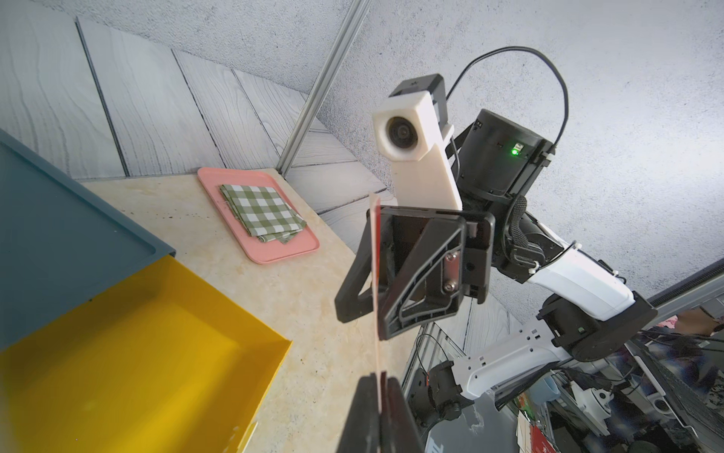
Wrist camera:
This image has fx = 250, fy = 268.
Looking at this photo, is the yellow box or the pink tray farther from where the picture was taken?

The pink tray.

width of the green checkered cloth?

19.6 cm.

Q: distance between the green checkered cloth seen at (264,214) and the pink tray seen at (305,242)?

13.0 cm.

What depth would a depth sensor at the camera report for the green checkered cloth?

67.2 cm.

